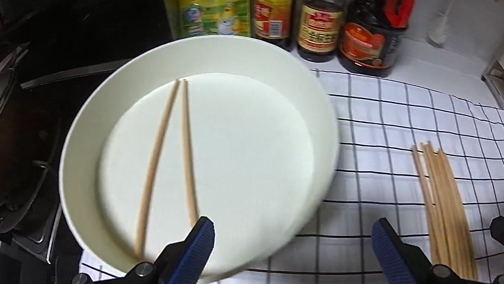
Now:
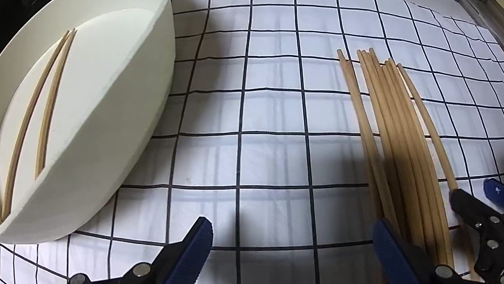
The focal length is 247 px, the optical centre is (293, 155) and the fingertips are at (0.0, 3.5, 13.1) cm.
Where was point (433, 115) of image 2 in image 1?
[464, 189]
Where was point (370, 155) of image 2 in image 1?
[431, 218]
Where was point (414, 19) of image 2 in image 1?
[455, 112]
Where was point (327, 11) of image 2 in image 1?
[401, 107]
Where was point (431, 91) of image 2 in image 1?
[463, 171]
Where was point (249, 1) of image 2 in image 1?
[348, 93]
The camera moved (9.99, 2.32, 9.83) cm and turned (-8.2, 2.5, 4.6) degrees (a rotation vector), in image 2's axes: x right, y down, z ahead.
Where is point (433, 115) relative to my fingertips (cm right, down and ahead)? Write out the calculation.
Same point in image 1: (464, 189)
Lens distortion: too large to triangulate
Estimated depth ≈ 19.3 cm
Right of the camera ≈ 12.6 cm
Down from the camera ≈ -3.6 cm
From the fingertips = (right, down, depth) - fingertips = (12.6, -3.6, 19.3) - (0.0, 3.5, 13.1) = (12.6, -7.1, 6.2) cm
Between the fingers? no
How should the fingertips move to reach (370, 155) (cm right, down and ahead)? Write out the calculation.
Same point in image 1: (431, 218)
Lens distortion: too large to triangulate
Estimated depth ≈ 17.0 cm
Right of the camera ≈ 5.5 cm
Down from the camera ≈ 0.0 cm
From the fingertips = (right, down, depth) - fingertips = (5.5, 0.0, 17.0) - (0.0, 3.5, 13.1) = (5.5, -3.5, 3.9) cm
Between the fingers? no
